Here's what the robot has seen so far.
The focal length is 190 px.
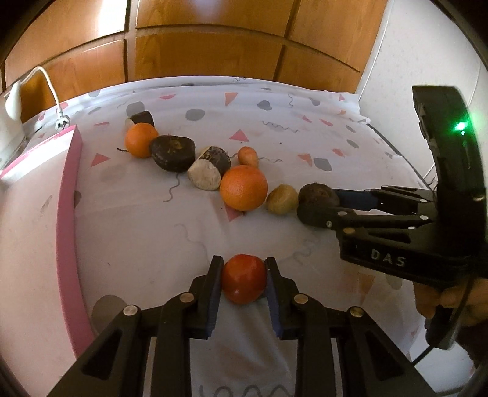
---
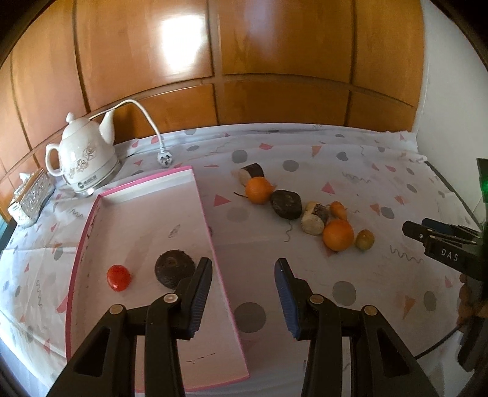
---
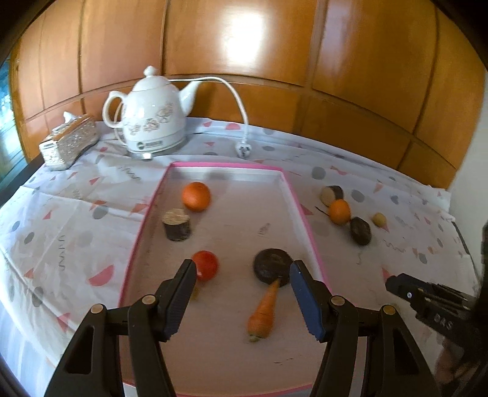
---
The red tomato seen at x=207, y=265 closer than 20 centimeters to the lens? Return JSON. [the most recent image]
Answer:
{"result": true}
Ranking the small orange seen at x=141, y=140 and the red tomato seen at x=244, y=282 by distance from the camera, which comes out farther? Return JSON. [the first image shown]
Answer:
{"result": "small orange"}
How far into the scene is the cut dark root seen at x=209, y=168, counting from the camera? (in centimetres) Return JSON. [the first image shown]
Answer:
{"result_cm": 14.9}
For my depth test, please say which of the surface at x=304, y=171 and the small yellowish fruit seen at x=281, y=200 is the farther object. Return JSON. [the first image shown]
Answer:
{"result": "surface at x=304, y=171"}
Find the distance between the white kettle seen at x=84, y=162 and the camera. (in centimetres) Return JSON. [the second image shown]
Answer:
{"result_cm": 28.3}
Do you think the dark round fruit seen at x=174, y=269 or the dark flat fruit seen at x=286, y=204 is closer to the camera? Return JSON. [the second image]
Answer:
{"result": "dark round fruit"}
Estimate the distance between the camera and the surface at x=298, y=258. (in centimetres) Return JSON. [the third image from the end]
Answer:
{"result_cm": 13.7}
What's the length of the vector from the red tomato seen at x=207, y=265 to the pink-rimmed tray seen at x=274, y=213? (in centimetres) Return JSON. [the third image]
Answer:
{"result_cm": 13.0}
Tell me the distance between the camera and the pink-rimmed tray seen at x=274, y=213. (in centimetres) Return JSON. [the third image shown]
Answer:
{"result_cm": 26.1}
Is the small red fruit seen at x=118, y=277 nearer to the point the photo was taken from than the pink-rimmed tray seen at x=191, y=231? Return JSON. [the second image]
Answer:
{"result": true}
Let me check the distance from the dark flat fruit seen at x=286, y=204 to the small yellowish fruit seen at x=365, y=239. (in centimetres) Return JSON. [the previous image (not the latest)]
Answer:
{"result_cm": 11.5}
